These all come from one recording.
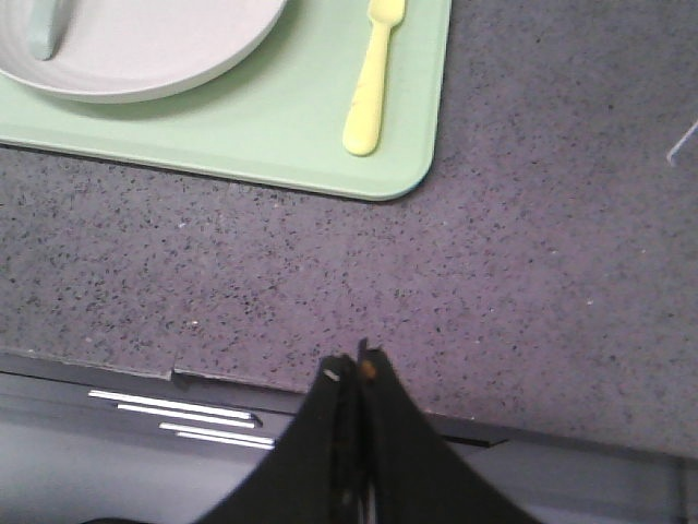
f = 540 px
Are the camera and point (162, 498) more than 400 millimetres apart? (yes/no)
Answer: Yes.
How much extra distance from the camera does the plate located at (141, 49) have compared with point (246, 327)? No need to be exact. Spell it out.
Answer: Seventy-five millimetres.
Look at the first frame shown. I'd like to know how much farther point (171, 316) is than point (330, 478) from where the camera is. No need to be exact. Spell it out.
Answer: Two hundred twenty-five millimetres.
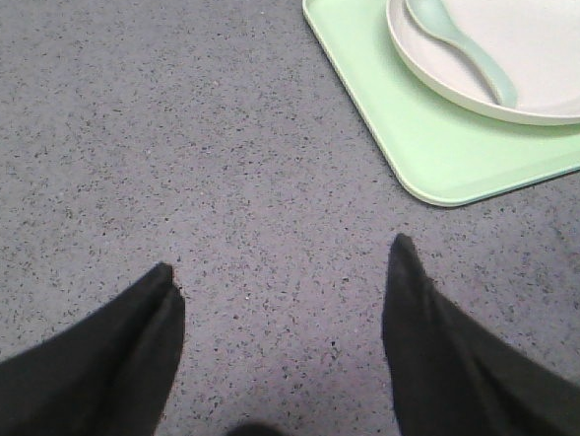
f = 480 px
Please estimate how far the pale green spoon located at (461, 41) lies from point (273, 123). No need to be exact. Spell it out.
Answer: One hundred seventy-six millimetres.
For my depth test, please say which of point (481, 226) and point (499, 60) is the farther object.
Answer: Point (499, 60).
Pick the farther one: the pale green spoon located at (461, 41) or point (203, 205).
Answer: The pale green spoon located at (461, 41).
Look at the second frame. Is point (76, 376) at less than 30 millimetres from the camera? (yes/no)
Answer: No.
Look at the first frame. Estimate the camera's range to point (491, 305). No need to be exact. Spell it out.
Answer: Three hundred millimetres.
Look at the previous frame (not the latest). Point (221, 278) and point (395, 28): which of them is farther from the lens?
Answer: Point (395, 28).
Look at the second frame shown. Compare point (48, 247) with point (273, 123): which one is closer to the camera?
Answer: Point (48, 247).
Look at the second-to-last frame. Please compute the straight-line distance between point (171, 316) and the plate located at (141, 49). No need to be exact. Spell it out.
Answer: One hundred ninety-three millimetres.
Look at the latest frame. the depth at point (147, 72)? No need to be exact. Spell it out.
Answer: Four hundred four millimetres.
